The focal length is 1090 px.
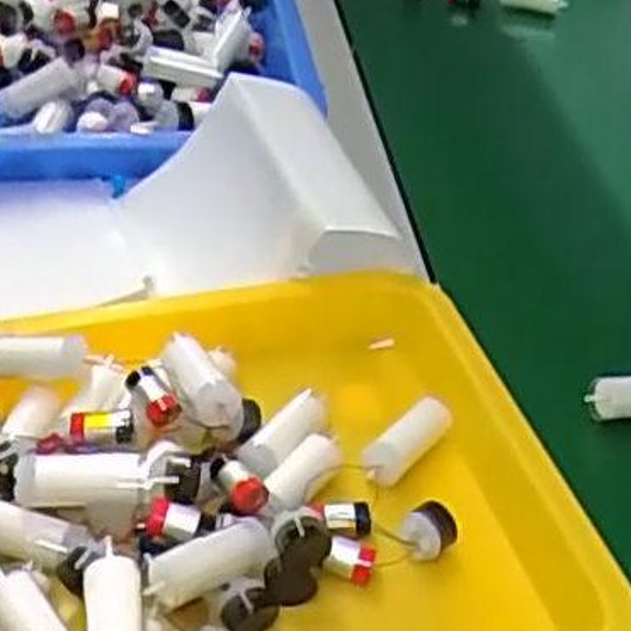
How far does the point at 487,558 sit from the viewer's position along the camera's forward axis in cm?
44.9

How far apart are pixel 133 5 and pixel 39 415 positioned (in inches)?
17.13

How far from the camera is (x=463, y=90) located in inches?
43.88

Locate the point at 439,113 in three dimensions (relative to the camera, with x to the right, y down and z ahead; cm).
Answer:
(13.0, -21.0, 116.1)

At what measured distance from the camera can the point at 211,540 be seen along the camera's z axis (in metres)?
0.425

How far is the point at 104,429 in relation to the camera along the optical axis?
483mm

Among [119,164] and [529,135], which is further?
[529,135]

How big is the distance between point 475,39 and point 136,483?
0.708 m

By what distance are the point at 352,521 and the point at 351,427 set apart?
10.0 centimetres

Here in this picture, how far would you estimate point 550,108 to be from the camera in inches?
45.28

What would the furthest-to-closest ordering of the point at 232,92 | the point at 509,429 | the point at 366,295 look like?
the point at 232,92 → the point at 366,295 → the point at 509,429

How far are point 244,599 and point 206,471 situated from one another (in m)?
0.070

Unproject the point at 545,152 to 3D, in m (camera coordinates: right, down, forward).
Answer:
(0.257, -0.181, 1.230)

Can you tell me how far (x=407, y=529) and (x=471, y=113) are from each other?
77.5 centimetres

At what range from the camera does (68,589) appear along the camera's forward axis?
0.433 m

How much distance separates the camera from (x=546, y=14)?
1003mm

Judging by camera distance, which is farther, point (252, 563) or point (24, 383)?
point (24, 383)

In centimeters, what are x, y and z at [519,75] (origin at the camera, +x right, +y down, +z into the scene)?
(20.2, -23.5, 109.6)

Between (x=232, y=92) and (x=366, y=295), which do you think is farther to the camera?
(x=232, y=92)

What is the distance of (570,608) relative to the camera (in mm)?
410

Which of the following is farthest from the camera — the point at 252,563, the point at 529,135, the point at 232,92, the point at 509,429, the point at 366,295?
the point at 529,135

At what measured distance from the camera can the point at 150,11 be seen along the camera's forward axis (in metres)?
0.840

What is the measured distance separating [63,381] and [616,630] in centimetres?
27.1
